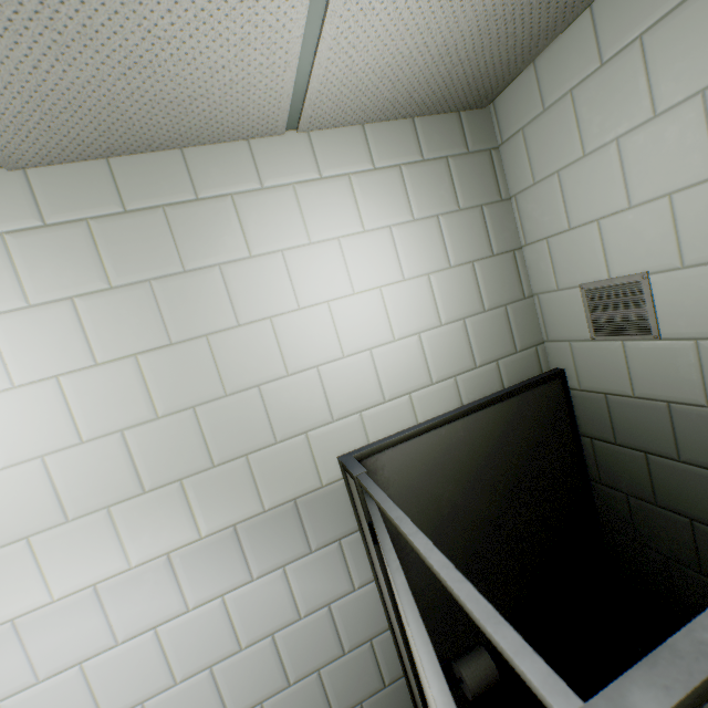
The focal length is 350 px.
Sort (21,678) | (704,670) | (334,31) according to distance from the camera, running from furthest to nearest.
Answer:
(21,678), (334,31), (704,670)

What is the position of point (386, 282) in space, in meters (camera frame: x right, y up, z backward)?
(0.15, 0.32, -1.58)

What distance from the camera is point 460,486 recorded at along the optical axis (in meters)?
1.60

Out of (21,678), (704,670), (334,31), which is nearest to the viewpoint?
(704,670)

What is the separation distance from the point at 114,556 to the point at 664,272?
7.28 feet

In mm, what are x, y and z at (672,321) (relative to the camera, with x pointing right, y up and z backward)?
(1143, 117, -1272)

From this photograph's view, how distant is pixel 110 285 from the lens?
4.16ft

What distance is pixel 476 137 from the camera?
1.70 meters

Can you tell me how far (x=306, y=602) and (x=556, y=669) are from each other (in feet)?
4.48

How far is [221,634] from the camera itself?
4.61ft

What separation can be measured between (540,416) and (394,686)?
1428 millimetres

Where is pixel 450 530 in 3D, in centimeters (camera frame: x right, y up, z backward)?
(43, -79, -159)

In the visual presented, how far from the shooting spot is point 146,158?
1293 mm

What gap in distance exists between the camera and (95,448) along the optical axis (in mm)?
1266

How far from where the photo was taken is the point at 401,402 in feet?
5.29

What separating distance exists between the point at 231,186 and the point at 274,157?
21 centimetres

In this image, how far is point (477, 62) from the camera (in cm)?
133

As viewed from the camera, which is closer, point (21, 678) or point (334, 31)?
point (334, 31)

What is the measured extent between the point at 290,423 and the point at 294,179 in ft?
3.28

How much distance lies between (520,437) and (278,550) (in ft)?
3.95

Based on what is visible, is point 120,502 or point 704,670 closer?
point 704,670

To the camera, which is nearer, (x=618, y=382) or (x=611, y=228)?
(x=611, y=228)

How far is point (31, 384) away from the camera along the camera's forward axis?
47.5 inches
